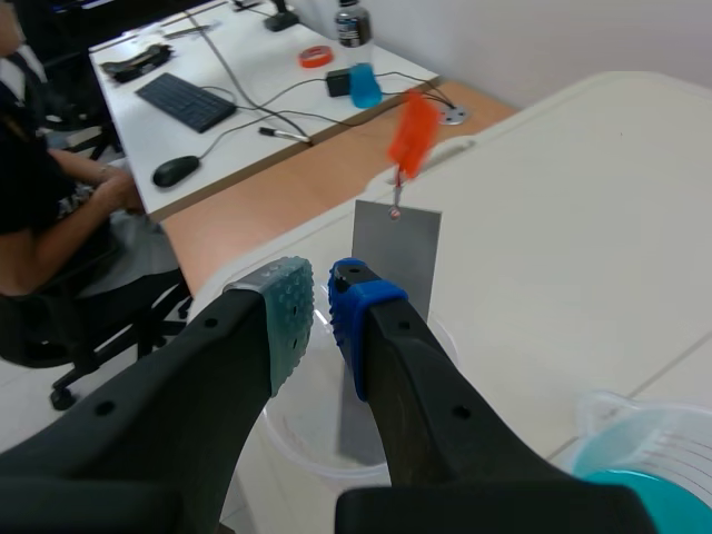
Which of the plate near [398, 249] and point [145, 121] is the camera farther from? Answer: point [145, 121]
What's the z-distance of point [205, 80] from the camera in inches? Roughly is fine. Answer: 46
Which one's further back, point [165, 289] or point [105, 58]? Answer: point [105, 58]
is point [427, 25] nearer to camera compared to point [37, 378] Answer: Yes
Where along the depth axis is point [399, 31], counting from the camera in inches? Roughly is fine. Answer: 41
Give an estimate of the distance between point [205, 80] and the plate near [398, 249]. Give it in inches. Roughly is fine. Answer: 45
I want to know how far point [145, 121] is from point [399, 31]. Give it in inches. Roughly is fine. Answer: 26
